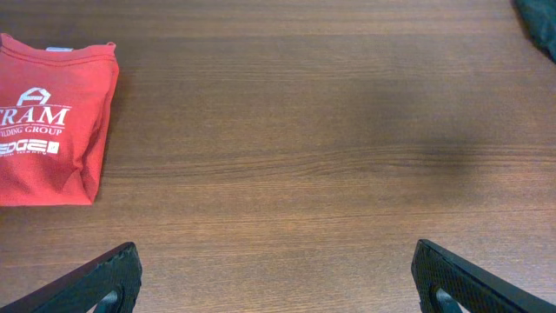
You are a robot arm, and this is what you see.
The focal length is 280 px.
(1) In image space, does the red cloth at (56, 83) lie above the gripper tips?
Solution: Yes.
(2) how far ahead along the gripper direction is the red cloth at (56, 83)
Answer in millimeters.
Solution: 318 mm.
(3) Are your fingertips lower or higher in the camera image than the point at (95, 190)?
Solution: The fingertips are lower in the camera image.
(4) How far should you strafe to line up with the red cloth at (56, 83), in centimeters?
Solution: About 30.6 cm left.
